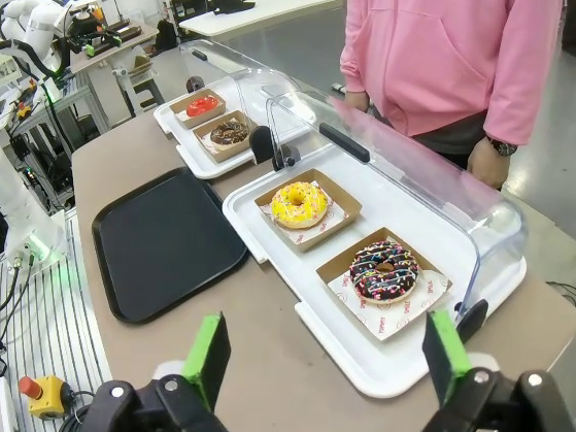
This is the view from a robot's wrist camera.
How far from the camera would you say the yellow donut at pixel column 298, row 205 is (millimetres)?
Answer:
632 millimetres.
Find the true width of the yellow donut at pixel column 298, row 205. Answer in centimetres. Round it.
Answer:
9 centimetres.
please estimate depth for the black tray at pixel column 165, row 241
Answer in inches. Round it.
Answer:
27 inches.
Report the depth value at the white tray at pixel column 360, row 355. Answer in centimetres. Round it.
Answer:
43 centimetres.
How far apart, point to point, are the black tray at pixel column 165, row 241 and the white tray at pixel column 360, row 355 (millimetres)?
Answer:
438 millimetres.
